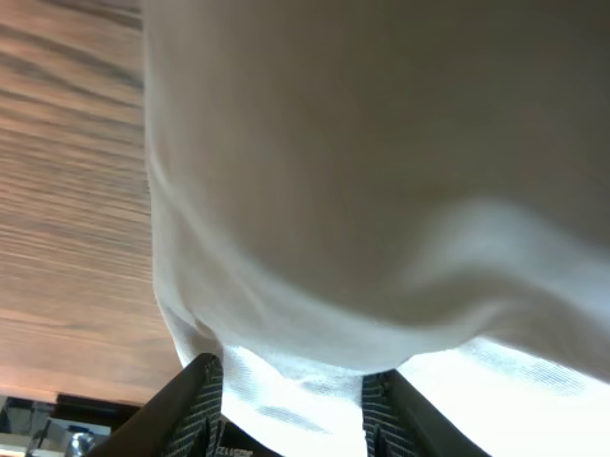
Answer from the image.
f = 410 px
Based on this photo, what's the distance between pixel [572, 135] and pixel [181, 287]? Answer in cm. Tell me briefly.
They're about 10.0cm apart.
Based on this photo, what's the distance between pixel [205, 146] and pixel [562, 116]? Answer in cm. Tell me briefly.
They're about 6.6cm apart.
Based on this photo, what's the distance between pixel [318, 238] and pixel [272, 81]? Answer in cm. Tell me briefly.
They're about 3.6cm apart.
